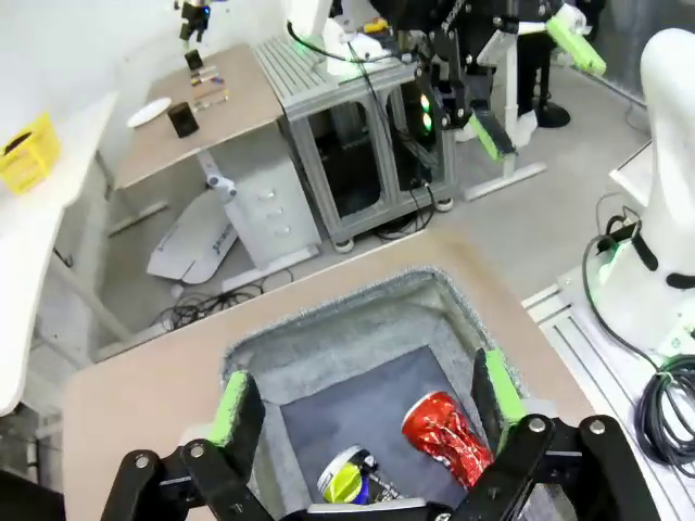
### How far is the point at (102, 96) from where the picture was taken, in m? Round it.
2.05 m

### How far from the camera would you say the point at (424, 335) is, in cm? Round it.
39 cm

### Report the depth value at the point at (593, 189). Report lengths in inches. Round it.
66 in

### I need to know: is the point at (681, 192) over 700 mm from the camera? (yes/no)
no

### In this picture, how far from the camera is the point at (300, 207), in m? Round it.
1.51 m

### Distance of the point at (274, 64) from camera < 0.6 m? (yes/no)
no

